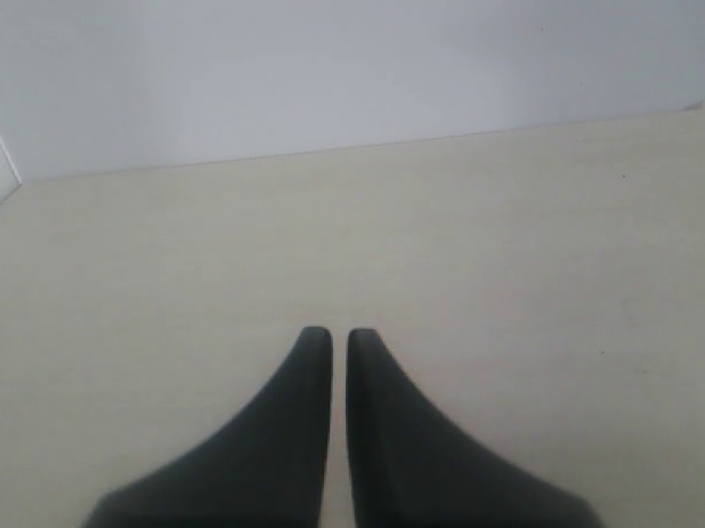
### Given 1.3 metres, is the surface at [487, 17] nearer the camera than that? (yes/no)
yes

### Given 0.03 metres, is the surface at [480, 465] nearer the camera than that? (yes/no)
no

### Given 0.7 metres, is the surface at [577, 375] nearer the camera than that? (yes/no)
yes

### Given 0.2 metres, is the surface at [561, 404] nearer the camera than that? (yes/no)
no

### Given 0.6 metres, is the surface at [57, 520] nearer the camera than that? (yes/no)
yes

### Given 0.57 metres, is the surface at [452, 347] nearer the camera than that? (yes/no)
yes

